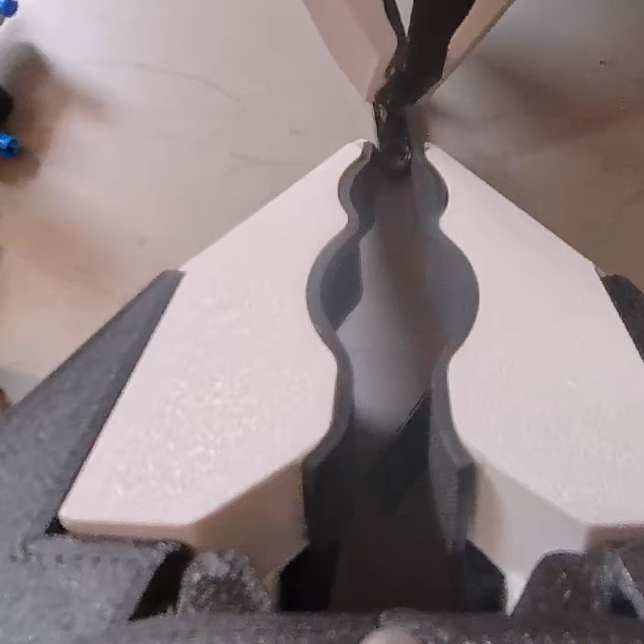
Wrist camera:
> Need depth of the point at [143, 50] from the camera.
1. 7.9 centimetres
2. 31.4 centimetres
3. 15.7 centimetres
3.
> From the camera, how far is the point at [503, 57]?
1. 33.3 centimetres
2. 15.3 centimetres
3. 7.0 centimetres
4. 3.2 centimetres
2.
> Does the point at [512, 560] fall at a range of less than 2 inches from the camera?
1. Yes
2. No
2.
